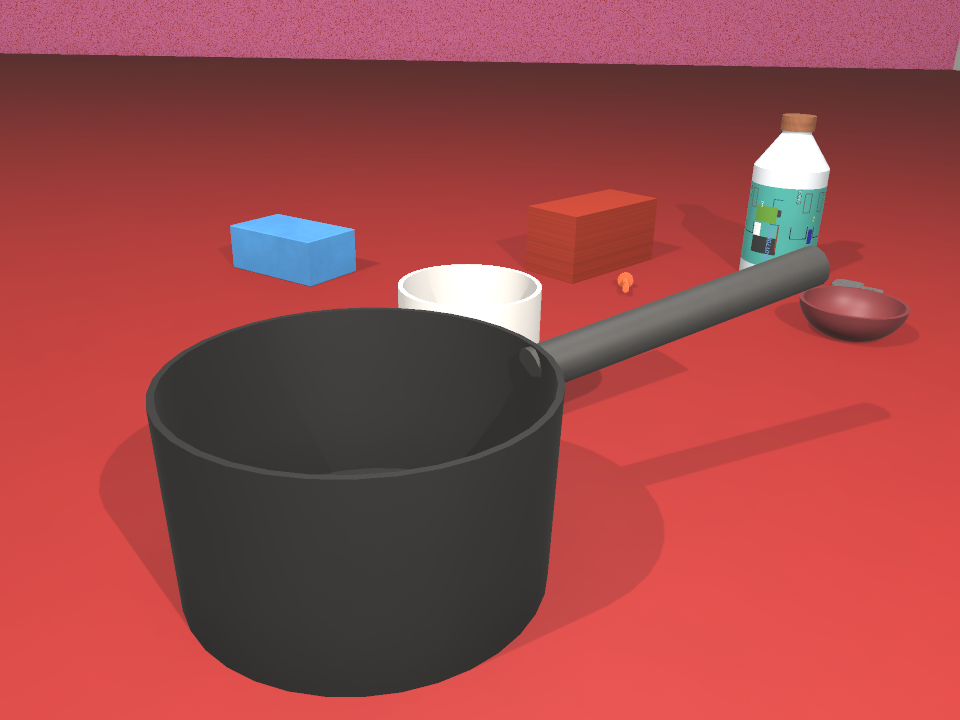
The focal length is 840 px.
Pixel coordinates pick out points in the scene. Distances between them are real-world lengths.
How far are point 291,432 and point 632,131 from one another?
1.499 m

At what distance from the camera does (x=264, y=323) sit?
40.8 centimetres

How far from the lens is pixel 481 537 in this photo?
0.998 feet

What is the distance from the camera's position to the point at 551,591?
372mm

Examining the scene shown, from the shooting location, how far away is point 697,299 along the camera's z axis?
409 mm

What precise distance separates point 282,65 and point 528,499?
3.450m

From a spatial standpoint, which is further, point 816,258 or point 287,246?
point 287,246

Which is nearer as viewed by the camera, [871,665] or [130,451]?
[871,665]

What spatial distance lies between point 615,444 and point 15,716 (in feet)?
1.068

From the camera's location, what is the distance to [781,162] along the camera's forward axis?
2.512 feet

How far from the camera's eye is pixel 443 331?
425 millimetres

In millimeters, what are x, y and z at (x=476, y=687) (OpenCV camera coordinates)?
(-1, 124, 319)

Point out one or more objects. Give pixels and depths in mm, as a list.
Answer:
- bowl (856, 307): 700 mm
- bottle (786, 194): 768 mm

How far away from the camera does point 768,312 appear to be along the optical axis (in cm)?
72.4

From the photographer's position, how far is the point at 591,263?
79.9 centimetres

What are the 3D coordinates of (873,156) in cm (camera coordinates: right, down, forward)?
(71.4, -36.9, 152.7)

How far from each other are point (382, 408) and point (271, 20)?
3.819m

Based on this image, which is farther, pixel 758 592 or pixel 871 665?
pixel 758 592
